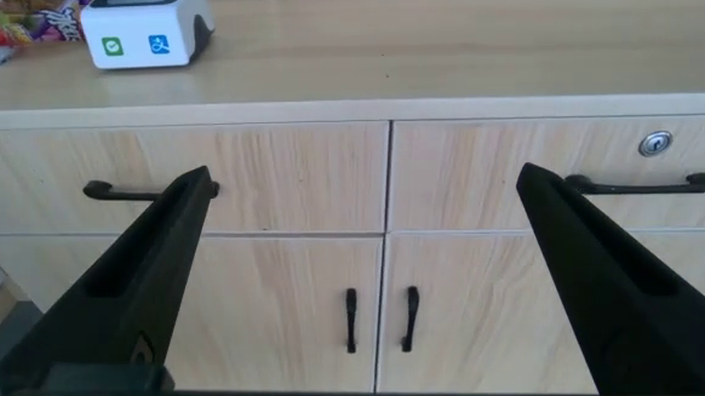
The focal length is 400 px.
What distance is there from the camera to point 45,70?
41.4 cm

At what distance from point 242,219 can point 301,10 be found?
0.327 m

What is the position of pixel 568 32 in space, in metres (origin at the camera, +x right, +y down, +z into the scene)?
(0.258, -0.199, 0.481)

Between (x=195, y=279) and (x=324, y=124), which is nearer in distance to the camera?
(x=324, y=124)

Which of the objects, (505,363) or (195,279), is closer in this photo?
(195,279)

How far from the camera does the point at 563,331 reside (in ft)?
1.983

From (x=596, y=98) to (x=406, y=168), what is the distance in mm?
179

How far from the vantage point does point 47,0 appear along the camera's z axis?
0.436 meters

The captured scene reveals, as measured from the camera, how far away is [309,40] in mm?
474

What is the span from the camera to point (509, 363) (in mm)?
659

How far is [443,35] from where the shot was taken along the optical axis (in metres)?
0.477

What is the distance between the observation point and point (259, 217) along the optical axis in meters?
0.429

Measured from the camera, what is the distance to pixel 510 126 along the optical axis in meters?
0.365

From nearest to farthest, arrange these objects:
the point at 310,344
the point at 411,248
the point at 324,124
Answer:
1. the point at 324,124
2. the point at 411,248
3. the point at 310,344

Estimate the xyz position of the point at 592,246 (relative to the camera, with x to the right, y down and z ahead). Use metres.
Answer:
(0.054, 0.011, 0.092)

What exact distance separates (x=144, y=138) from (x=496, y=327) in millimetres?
525

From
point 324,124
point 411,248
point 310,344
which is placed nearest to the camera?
point 324,124

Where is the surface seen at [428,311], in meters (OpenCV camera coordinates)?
(0.104, 0.157, 0.556)

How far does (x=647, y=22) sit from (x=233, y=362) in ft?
2.462

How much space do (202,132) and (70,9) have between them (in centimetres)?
25.9

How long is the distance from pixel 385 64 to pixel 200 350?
499 millimetres

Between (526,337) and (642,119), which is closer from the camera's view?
(642,119)

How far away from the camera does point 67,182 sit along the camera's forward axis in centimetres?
39.1
